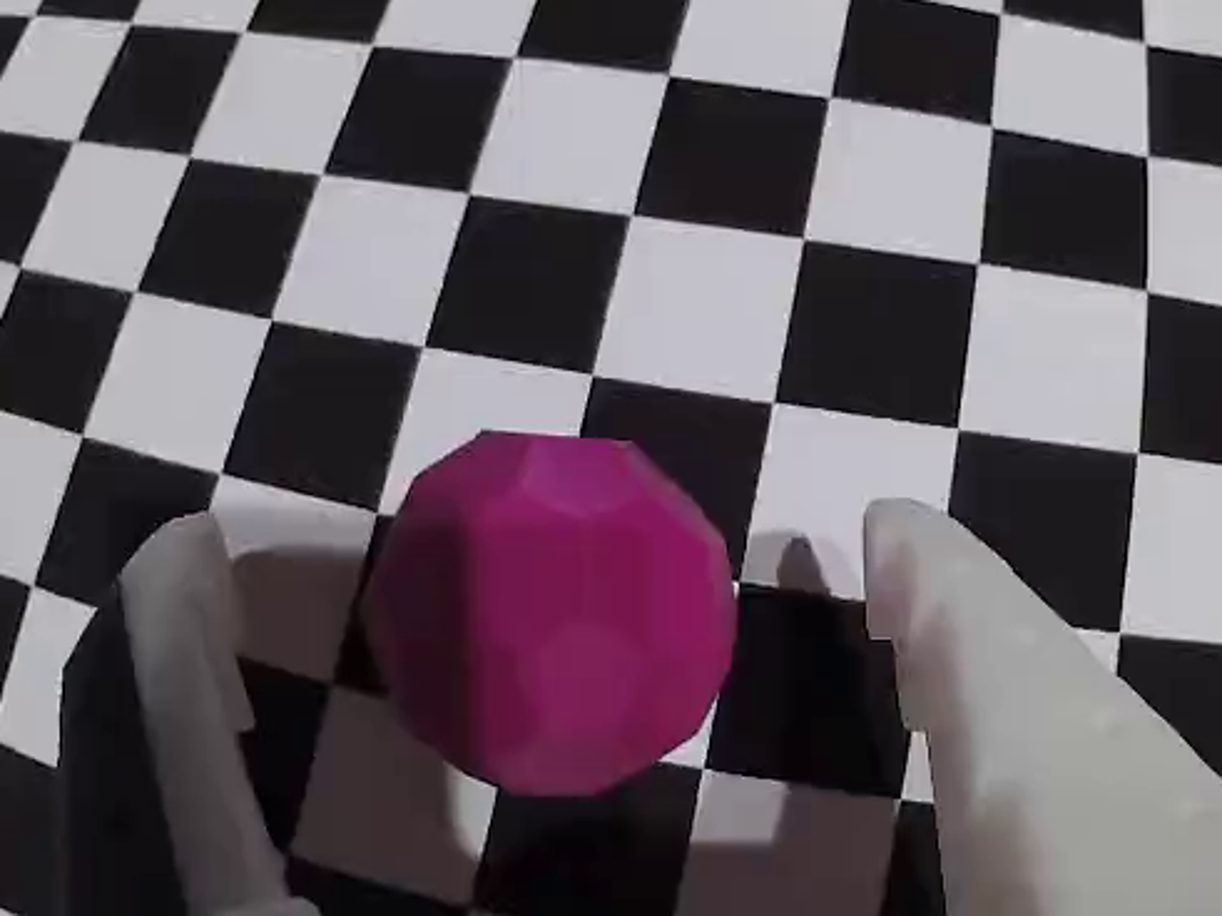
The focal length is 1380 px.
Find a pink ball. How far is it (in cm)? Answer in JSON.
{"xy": [548, 598], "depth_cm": 10.7}
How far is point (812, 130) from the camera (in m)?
0.16
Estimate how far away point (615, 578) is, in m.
0.11
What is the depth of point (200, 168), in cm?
16.3
